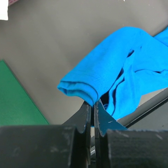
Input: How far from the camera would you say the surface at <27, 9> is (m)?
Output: 0.37 m
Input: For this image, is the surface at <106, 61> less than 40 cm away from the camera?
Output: yes
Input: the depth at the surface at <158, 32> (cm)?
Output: 41 cm
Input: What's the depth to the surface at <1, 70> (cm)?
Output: 37 cm
